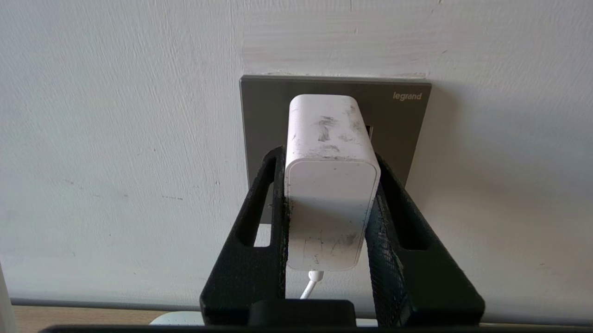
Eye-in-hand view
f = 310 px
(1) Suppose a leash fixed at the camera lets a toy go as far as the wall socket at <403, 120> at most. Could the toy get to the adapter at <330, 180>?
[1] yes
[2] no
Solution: [1]
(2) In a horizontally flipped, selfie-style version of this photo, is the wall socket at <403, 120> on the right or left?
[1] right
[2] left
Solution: [2]
